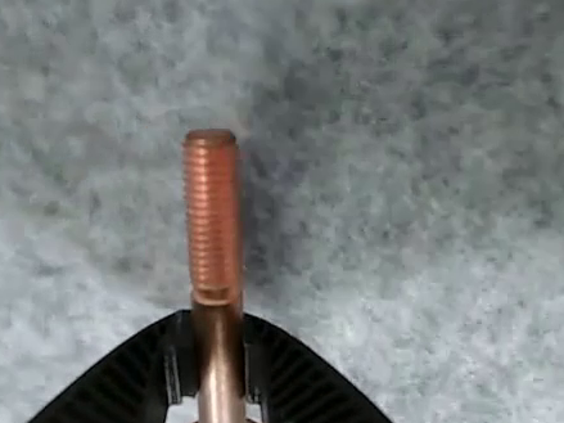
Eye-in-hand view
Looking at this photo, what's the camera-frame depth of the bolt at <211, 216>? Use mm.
Roughly 109 mm from the viewpoint.

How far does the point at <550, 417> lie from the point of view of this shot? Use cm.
Roughly 13.2 cm from the viewpoint.

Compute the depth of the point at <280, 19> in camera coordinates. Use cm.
Somewhere near 11.1 cm.

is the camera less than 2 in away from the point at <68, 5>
No.

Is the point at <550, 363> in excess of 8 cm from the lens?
Yes.

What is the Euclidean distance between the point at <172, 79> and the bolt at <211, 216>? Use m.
Best guess: 0.030 m.

